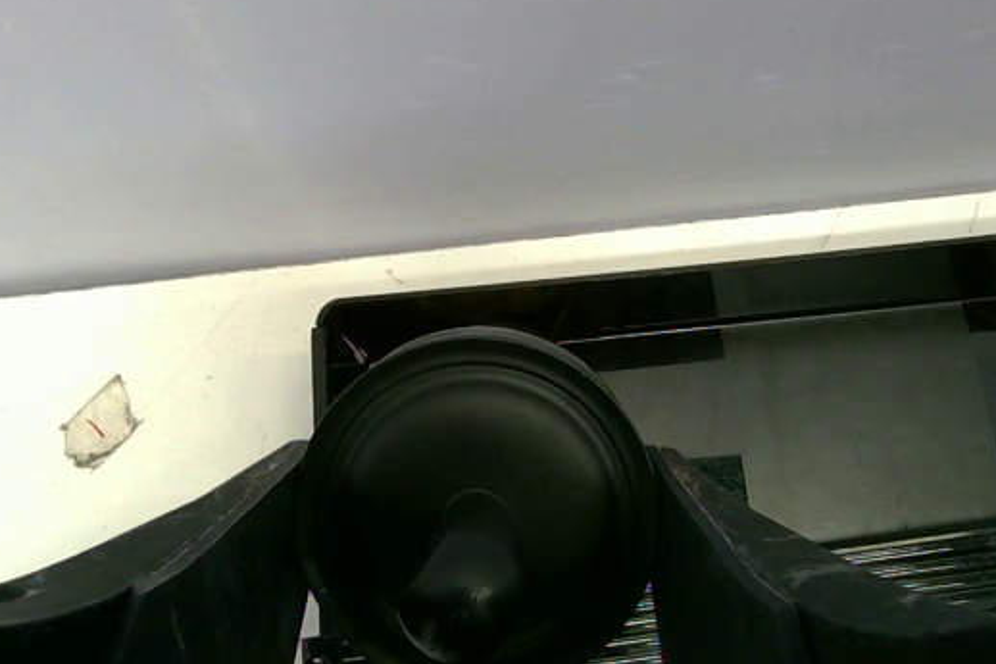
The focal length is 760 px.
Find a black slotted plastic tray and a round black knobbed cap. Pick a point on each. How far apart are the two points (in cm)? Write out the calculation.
Black slotted plastic tray: pixel (908, 393), depth ≈ 24.0 cm
Round black knobbed cap: pixel (466, 487), depth ≈ 11.7 cm
Difference in the image plane ≈ 13.5 cm
Depth difference = 24.0 - 11.7 = 12.3 cm
Total distance = √(difference in the image plane² + depth difference²) = √(13.5² + 12.3²) = 18.3 cm
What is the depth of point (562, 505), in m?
0.118
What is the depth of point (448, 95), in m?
0.197
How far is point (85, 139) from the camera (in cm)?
19.7
